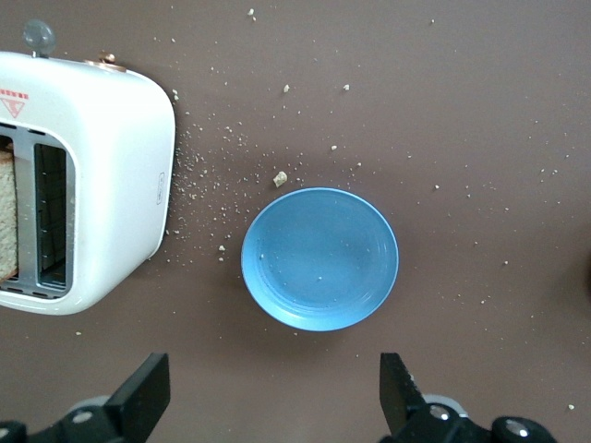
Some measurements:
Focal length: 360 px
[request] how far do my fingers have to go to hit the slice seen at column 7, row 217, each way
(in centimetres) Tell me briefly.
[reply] 22.9 cm to the left, 5.7 cm up and 13.3 cm forward to get there.
